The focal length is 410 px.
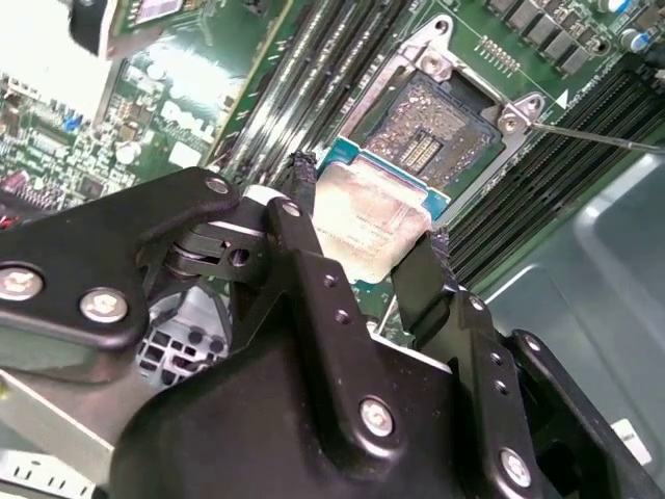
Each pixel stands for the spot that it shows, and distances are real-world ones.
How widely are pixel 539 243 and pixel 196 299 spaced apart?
219 millimetres

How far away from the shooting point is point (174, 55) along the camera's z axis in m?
0.179

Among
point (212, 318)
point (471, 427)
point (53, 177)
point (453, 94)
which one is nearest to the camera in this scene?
point (471, 427)

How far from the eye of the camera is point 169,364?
0.284m

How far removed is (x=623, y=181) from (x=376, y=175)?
0.486 ft

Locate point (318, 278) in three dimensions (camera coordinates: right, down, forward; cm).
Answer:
(-0.2, 0.6, 8.4)

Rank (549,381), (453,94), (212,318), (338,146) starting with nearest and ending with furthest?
1. (549,381)
2. (338,146)
3. (453,94)
4. (212,318)

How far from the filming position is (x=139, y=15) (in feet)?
0.391

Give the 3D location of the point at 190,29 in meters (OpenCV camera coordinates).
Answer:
(-0.059, -0.092, 0.173)

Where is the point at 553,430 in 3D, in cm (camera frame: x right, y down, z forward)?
(5.1, 4.2, 9.3)

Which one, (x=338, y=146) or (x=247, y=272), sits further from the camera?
(x=338, y=146)

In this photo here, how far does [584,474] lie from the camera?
3.27 inches

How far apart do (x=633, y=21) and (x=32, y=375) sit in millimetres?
226

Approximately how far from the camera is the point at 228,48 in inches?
6.98

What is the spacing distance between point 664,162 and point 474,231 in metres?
0.092

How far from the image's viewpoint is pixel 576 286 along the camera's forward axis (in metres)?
0.200

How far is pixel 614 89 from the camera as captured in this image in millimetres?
180

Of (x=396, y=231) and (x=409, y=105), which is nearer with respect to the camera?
(x=396, y=231)

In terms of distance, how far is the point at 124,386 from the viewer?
0.062 metres

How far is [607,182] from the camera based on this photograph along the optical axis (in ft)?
0.677

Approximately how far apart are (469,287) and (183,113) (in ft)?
0.603

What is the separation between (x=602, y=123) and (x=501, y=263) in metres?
0.087

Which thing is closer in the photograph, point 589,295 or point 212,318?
point 589,295
